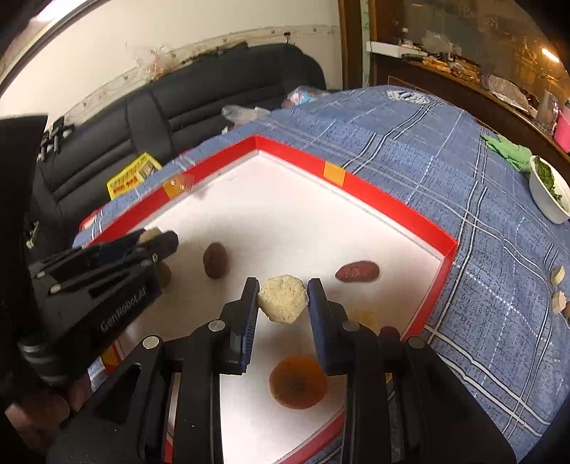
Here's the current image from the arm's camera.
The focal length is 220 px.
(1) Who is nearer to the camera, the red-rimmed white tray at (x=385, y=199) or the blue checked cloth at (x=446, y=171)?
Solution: Looks like the red-rimmed white tray.
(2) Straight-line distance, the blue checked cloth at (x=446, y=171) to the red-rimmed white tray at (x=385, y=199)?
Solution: approx 5.6 inches
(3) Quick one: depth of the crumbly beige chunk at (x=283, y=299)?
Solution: I'd estimate 4.1 inches.
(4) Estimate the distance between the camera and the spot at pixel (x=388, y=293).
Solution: Looks like 5.7 inches.
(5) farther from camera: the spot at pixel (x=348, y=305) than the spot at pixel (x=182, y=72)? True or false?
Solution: false
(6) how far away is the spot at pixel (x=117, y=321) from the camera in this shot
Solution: The camera is 2.5 inches from the spot at pixel (x=117, y=321).
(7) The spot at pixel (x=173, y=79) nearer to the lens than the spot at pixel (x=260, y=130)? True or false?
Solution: false
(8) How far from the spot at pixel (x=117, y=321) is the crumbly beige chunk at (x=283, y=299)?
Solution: Around 3.1 inches.
